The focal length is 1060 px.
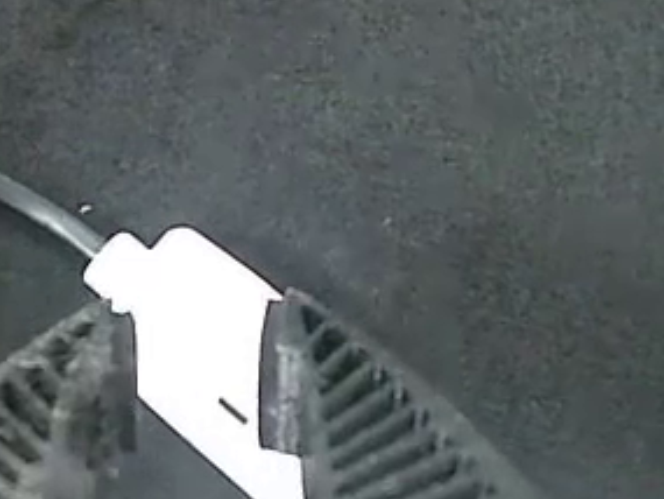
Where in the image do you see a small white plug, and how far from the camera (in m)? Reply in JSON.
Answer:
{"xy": [203, 355], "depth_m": 0.187}

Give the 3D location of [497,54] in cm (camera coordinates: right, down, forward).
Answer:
(3.3, -3.9, 21.3)

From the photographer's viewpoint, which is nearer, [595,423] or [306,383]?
[306,383]

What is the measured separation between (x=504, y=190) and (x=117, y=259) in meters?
0.076

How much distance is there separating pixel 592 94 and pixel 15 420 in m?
0.144

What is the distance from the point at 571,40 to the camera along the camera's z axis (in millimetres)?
215

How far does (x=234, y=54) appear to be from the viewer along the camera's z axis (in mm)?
208

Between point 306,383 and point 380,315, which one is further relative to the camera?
point 380,315

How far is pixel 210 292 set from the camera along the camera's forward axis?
19.2 centimetres

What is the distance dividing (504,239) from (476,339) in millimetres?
20

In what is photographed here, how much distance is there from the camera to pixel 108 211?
0.202m

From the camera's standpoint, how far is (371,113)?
8.25 inches

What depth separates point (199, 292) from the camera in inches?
7.56

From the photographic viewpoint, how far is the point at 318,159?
207 mm

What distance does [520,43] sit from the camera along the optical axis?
0.214 meters

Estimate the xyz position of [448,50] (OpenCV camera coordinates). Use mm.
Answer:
(23, -40, 212)
